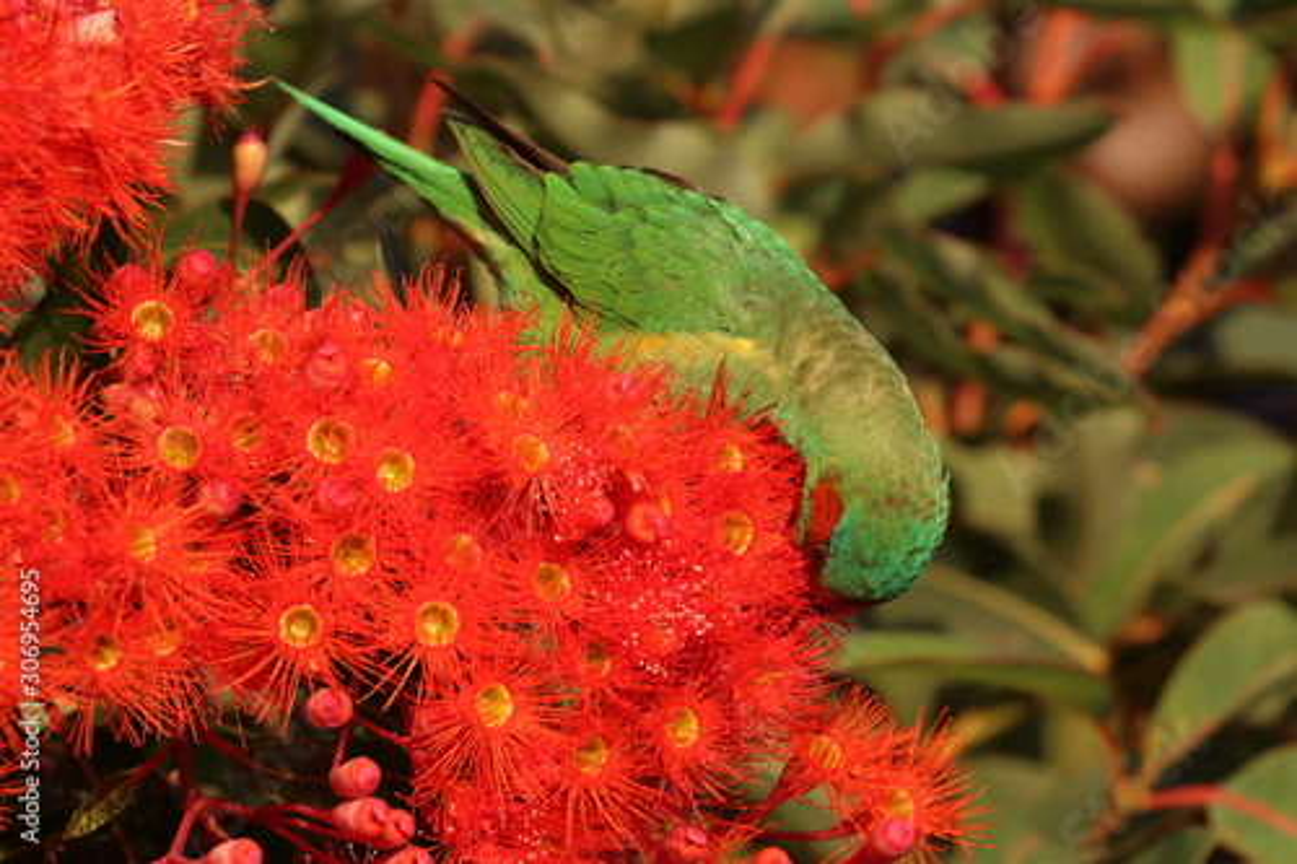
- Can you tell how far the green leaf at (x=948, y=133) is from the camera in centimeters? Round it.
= 65
